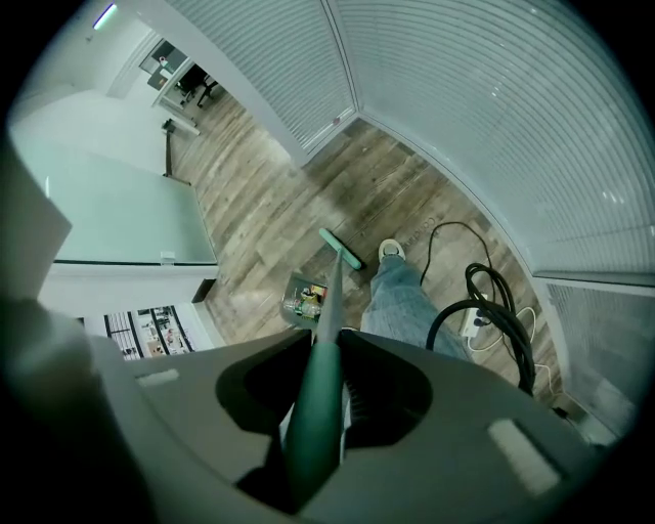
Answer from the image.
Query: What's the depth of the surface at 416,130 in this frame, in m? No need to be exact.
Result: About 0.53 metres
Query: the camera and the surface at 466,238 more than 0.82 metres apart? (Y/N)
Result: N
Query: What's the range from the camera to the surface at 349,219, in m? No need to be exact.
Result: About 0.71 metres
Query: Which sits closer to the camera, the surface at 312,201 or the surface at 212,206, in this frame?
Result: The surface at 312,201
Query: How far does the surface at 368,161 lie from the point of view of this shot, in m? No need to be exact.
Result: About 0.69 metres
